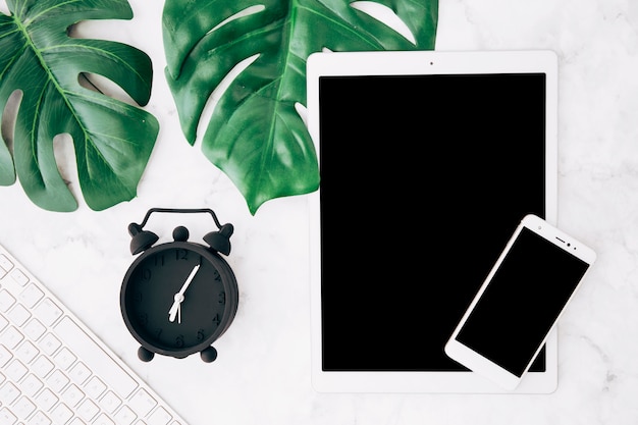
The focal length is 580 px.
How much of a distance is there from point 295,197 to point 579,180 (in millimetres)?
359

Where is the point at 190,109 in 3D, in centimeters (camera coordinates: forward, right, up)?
(73, -16, 13)

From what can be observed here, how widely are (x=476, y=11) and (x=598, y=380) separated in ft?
1.61

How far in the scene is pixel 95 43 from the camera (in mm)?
722

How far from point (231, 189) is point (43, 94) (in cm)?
26

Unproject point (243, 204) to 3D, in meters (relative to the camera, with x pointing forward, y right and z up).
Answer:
(0.75, -0.10, 0.01)

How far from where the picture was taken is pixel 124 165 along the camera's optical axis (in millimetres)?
737

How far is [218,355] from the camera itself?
0.75 meters

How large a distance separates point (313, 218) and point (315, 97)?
0.49 feet

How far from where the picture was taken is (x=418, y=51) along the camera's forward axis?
71cm

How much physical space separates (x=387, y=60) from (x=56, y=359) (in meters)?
0.57

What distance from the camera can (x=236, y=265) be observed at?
2.47 ft

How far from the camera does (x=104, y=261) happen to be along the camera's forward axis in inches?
30.1

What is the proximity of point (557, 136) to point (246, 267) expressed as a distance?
1.40ft

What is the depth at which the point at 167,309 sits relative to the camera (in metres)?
0.72

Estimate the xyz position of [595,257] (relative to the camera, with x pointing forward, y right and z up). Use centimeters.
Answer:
(71, 34, -6)

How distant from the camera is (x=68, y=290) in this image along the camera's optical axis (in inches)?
30.3

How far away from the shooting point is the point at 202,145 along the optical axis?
0.73 m
